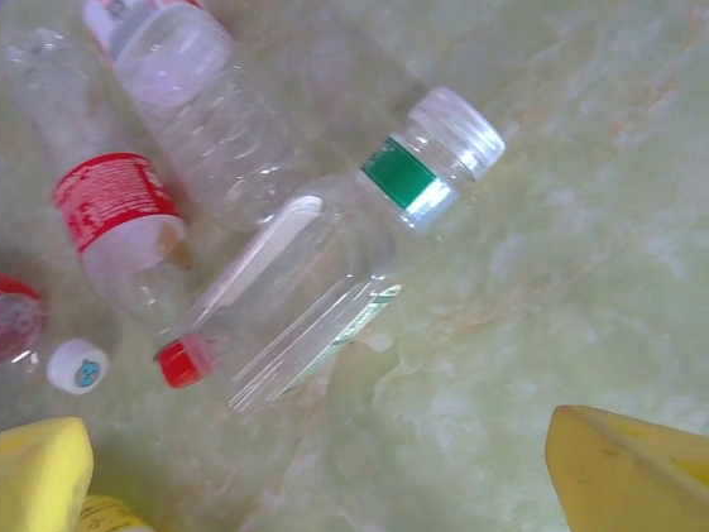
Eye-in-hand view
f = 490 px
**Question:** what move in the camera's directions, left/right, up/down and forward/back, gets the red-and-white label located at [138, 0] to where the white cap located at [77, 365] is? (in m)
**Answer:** left 0.048 meters, then down 0.201 meters, then forward 0.035 meters

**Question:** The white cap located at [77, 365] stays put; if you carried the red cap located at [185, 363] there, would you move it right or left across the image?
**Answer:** left

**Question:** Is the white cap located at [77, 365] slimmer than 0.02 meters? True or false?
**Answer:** false

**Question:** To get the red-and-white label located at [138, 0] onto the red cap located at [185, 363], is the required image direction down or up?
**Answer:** down

